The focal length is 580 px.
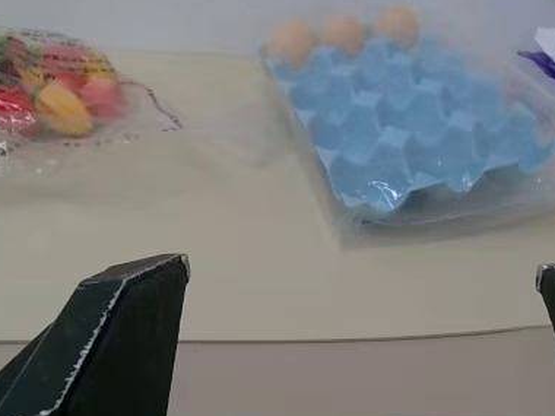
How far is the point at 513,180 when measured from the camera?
14.23 inches

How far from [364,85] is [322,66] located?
0.053m

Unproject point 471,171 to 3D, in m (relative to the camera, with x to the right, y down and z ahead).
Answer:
(0.117, -0.022, 0.342)

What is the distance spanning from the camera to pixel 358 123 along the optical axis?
1.291 ft

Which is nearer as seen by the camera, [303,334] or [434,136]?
[303,334]

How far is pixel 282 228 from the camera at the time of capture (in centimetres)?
34.9

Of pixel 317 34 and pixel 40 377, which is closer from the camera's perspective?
pixel 40 377

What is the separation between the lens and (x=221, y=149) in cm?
43.6

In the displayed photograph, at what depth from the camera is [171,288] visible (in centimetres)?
9.3

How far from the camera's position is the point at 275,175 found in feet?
1.342

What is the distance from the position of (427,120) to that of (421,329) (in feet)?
0.543

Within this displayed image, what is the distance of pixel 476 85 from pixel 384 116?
98 millimetres

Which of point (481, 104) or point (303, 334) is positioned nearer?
point (303, 334)

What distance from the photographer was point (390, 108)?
0.408 meters

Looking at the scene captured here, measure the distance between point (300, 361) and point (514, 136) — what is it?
0.220m

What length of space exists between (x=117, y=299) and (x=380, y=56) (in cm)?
46.0

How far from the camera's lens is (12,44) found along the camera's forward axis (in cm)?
39.8

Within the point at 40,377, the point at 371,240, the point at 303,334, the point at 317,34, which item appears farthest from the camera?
the point at 317,34

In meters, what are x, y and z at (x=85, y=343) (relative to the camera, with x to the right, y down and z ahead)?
(-0.021, 0.015, 0.065)

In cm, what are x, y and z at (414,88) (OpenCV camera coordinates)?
(10.1, -8.8, 42.6)

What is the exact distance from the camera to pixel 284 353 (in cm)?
26.0

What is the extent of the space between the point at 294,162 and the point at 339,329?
0.180 meters

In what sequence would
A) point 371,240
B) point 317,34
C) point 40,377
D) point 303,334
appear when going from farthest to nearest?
point 317,34
point 371,240
point 303,334
point 40,377
